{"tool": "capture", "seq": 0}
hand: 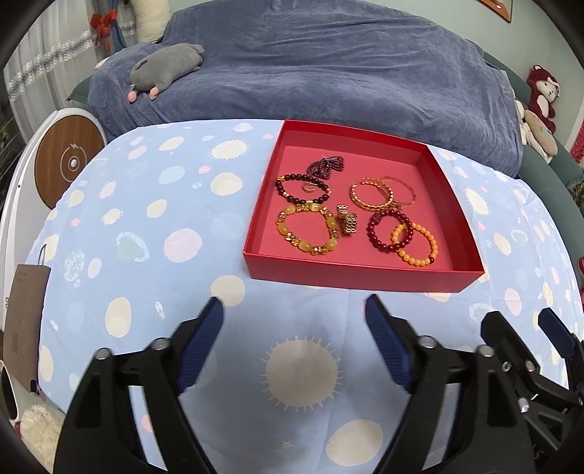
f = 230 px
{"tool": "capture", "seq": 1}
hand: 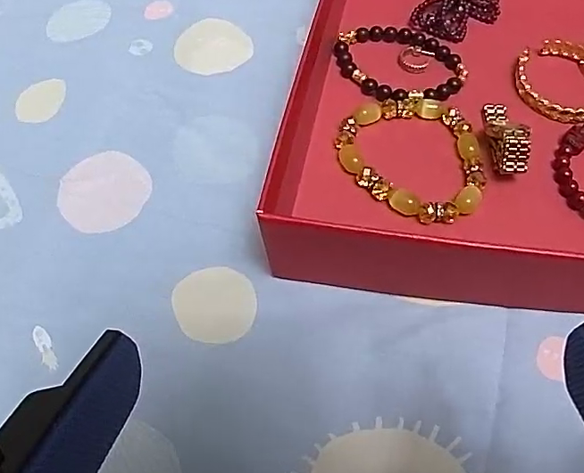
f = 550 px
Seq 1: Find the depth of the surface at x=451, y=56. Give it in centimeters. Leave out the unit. 27.4
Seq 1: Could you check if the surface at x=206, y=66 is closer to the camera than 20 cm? no
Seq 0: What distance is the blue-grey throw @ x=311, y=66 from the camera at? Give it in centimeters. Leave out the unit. 84.7
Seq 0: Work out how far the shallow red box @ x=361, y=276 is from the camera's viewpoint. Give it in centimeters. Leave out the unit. 18.6
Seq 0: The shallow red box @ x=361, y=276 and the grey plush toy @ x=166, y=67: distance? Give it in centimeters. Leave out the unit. 113.3
